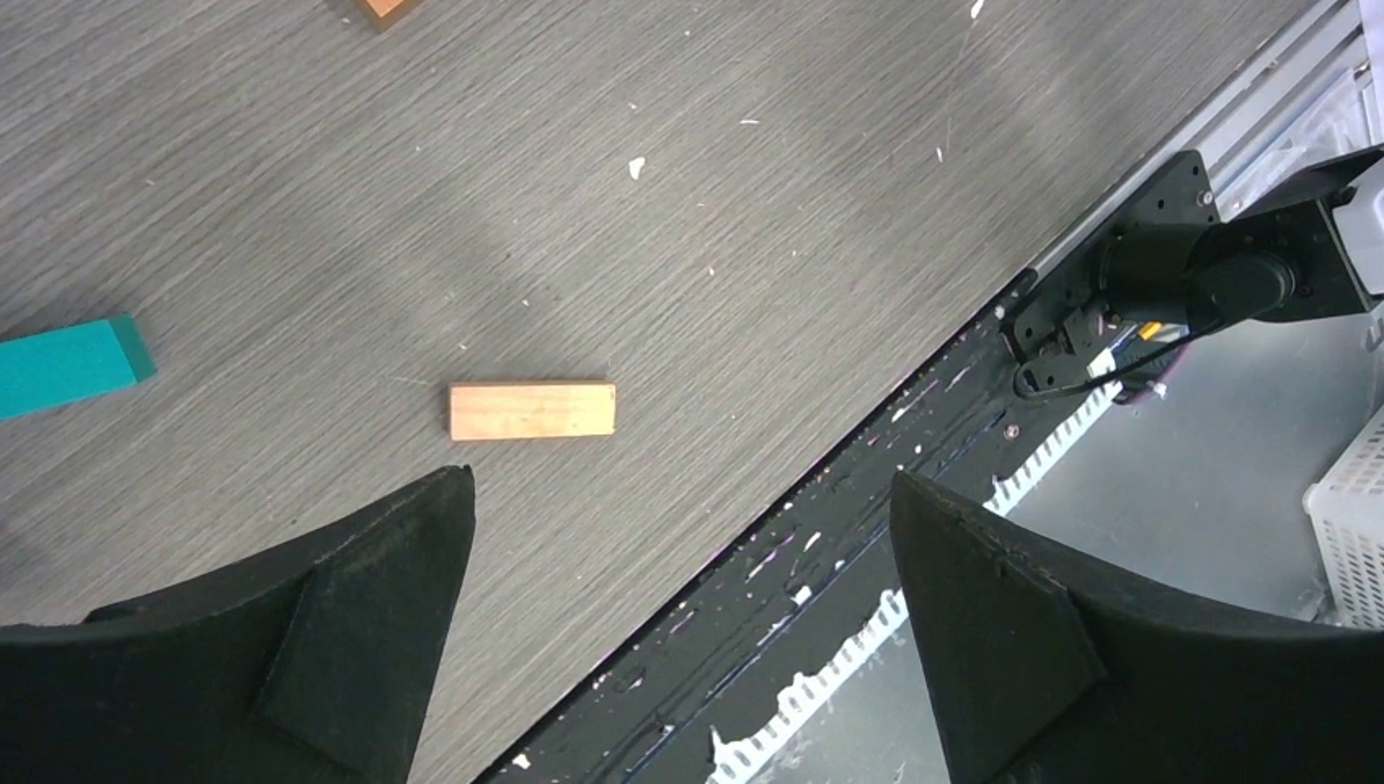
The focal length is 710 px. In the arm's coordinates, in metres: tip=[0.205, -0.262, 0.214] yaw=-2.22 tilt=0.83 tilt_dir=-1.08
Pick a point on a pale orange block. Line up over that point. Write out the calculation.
Pale orange block: pixel (541, 409)
Spot straight below the gripper: (516, 383)
Gap right in the picture ≈ 0.010 m
Gap up in the picture ≈ -0.012 m
Picture right, in the arm's axes = (cos(yaw), sin(yaw)) = (cos(-2.22), sin(-2.22)) = (-0.605, -0.797)
Picture up, in the arm's axes = (-sin(yaw), cos(yaw)) = (0.797, -0.605)
Move = gap right * picture right + gap up * picture up = 0.010 * (-0.605, -0.797) + (-0.012) * (0.797, -0.605) = (-0.016, -0.001) m
Target = tip + move = (0.205, -0.262) + (-0.016, -0.001) = (0.189, -0.263) m
Distance to move = sqrt((-0.016)^2 + (-0.001)^2) = 0.016 m
Lined up to begin with (within 0.02 m)? 0.016 < 0.02, so yes
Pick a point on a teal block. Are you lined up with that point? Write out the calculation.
Teal block: pixel (74, 363)
Spot straight below the gripper: (516, 383)
Gap right in the picture ≈ -0.153 m
Gap up in the picture ≈ 0.017 m
Picture right, in the arm's axes = (cos(yaw), sin(yaw)) = (cos(-2.22), sin(-2.22)) = (-0.605, -0.797)
Picture up, in the arm's axes = (-sin(yaw), cos(yaw)) = (0.797, -0.605)
Move = gap right * picture right + gap up * picture up = -0.153 * (-0.605, -0.797) + 0.017 * (0.797, -0.605) = (0.106, 0.112) m
Target = tip + move = (0.205, -0.262) + (0.106, 0.112) = (0.311, -0.150) m
Distance to move = sqrt(0.106^2 + 0.112^2) = 0.154 m
Lined up (within 0.02 m)? 0.154 >= 0.02, so no
